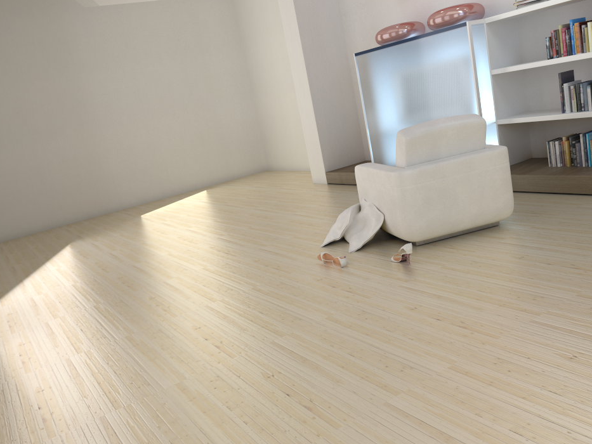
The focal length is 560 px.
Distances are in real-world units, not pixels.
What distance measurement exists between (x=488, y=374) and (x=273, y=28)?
7.75 meters

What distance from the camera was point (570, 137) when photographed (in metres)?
4.87

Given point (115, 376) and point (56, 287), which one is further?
point (56, 287)

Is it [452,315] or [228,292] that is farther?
[228,292]

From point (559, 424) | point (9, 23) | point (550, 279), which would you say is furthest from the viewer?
point (9, 23)

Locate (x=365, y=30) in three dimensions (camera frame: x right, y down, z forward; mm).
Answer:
(881, -2448, 7185)

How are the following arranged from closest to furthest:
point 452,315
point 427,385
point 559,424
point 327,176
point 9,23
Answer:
point 559,424, point 427,385, point 452,315, point 327,176, point 9,23

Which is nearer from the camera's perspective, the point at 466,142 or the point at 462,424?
the point at 462,424

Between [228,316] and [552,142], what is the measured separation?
11.0 ft

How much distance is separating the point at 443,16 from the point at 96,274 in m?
4.06

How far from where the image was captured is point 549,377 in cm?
216

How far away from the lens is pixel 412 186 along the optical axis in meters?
3.89

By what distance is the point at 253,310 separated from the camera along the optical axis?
11.4 feet

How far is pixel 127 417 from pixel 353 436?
1051mm

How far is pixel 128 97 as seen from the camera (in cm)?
908

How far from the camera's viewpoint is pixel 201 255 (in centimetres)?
508

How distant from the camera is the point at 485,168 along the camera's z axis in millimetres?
3978

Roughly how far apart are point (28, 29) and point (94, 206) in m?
2.79

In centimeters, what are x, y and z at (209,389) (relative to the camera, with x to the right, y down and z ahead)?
(-40, 77, 258)

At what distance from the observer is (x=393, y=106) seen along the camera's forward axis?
242 inches

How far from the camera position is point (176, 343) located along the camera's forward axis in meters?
3.19

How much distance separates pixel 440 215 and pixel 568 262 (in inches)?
37.3

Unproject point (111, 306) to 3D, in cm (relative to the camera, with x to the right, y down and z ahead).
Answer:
(-136, 62, 412)
